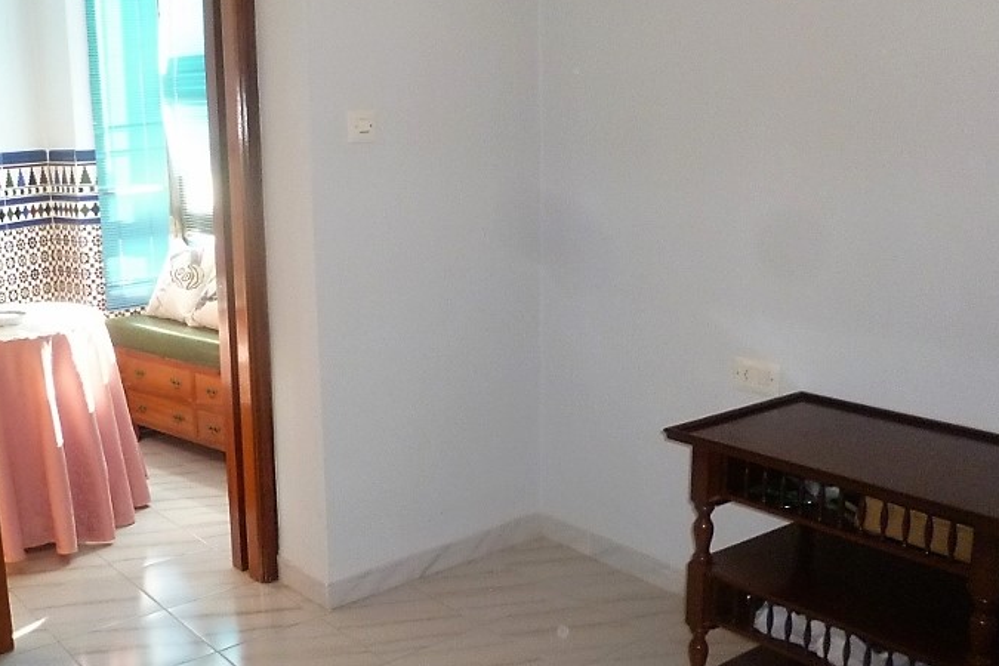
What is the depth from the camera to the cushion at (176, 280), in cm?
487.0
